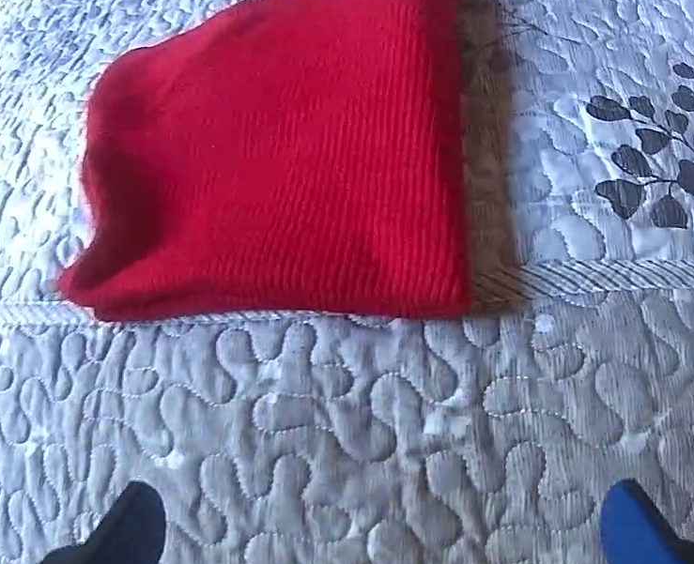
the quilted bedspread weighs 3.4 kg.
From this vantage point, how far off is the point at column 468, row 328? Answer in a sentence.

Judging by eye, the point at column 468, row 328 is 261 millimetres from the camera.

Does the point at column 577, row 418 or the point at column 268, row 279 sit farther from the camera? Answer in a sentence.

In this photo, of the point at column 577, row 418 and the point at column 268, row 279, the more distant one is the point at column 268, row 279.

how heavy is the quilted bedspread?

the quilted bedspread weighs 3.4 kg.

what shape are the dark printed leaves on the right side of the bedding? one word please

heart

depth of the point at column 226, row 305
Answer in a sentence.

The range from the camera to the point at column 226, row 305 is 283 millimetres.

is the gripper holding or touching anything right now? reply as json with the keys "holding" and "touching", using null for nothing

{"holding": null, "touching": null}

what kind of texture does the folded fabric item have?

it has a ribbed knit texture with fine parallel ridges.

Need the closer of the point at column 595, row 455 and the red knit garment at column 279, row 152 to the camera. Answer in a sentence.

Of the point at column 595, row 455 and the red knit garment at column 279, row 152, nearest the camera position is the point at column 595, row 455.

